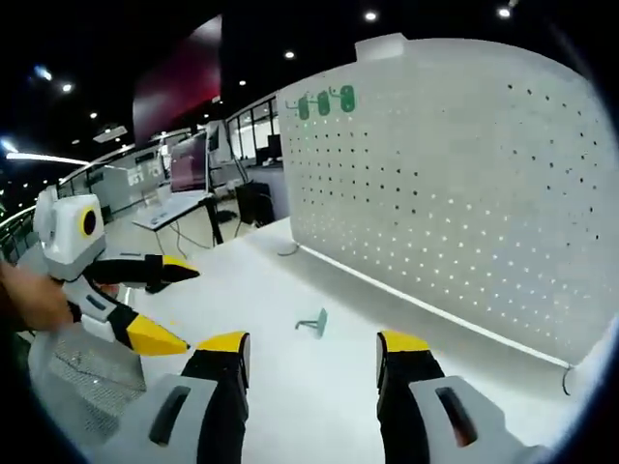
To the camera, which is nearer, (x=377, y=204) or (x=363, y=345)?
(x=363, y=345)

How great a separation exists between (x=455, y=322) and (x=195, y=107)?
32.27 inches

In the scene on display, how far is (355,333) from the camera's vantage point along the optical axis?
266mm

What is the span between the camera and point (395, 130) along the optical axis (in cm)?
22.5

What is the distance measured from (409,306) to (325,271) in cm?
18.2

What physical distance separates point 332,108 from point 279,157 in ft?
8.755

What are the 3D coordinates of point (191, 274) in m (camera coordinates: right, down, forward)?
(-0.140, 0.040, 0.204)

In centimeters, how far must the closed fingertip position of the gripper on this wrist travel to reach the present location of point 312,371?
14.2

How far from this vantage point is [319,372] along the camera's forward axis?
0.215 meters

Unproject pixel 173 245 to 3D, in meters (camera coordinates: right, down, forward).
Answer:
(-1.963, 0.080, 2.401)

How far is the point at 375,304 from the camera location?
0.312m

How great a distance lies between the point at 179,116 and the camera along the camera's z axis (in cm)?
48.3

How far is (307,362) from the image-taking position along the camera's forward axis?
9.09 inches

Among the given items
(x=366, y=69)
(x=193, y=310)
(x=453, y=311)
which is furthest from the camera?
(x=193, y=310)

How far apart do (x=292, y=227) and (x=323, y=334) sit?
11.43 inches

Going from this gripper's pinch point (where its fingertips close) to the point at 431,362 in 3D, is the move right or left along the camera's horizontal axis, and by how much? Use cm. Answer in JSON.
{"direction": "right", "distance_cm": 3.5}

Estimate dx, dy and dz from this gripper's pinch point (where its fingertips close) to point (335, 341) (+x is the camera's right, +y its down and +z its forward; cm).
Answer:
(1.9, 8.7, 12.9)

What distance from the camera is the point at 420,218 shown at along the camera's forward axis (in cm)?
24.9

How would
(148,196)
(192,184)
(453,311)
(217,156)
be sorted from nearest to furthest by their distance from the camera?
1. (453,311)
2. (192,184)
3. (148,196)
4. (217,156)

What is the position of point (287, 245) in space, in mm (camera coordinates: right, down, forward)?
(-65, 15, 523)

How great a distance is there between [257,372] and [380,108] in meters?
0.385

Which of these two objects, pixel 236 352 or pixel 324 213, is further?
pixel 324 213

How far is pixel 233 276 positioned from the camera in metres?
0.412

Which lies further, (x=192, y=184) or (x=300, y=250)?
(x=192, y=184)

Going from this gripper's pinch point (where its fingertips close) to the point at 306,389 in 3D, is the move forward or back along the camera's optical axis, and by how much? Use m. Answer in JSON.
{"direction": "forward", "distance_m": 0.067}

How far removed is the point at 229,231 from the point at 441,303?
2.771m

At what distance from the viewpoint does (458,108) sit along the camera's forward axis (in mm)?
149
